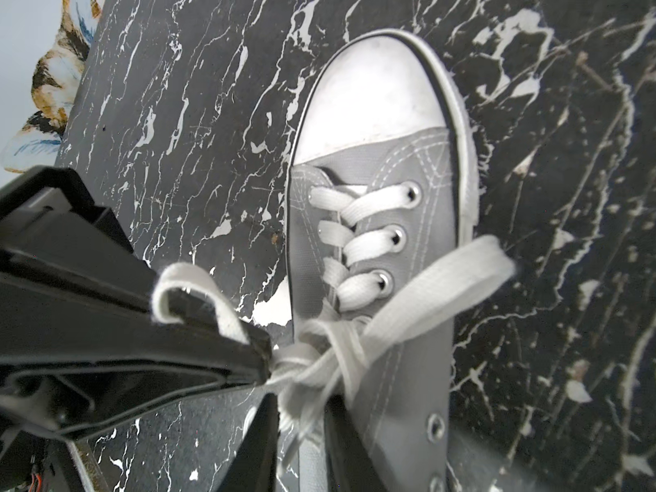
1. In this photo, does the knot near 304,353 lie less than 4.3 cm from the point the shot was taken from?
No.
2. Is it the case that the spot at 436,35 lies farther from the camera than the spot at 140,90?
No.
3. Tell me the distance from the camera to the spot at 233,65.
About 22.4 cm.
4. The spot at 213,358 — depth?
About 7.7 cm.
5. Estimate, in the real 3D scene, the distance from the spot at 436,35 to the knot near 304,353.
About 16.5 cm.
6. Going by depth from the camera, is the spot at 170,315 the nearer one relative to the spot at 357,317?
Yes.
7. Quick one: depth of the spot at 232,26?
About 23.2 cm.
